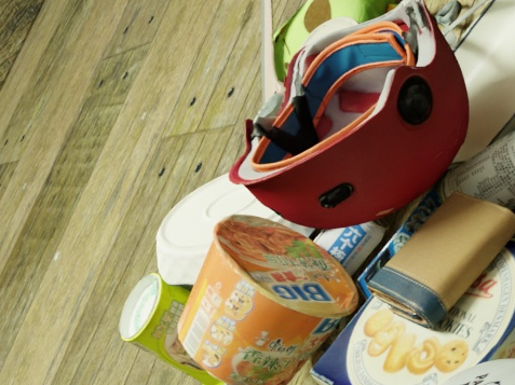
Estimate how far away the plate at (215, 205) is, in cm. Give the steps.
Edge pixels: (170, 284), (307, 227)
True size parallel to the image plane ≈ 16.2 cm
Apparent size = √((307 − 170)² + (284 − 227)²) = 148 px
Focal length ≈ 990 px
Distance from the camera = focal length × true size ÷ apparent size = 990 × 16.2 ÷ 148 = 108.4 cm
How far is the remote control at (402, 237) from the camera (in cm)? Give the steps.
Edge pixels: (442, 181), (360, 290)
True size parallel to the image plane ≈ 13.0 cm
Apparent size = √((442 − 360)² + (290 − 181)²) = 136 px
Distance from the camera = focal length × true size ÷ apparent size = 990 × 13.0 ÷ 136 = 94.6 cm
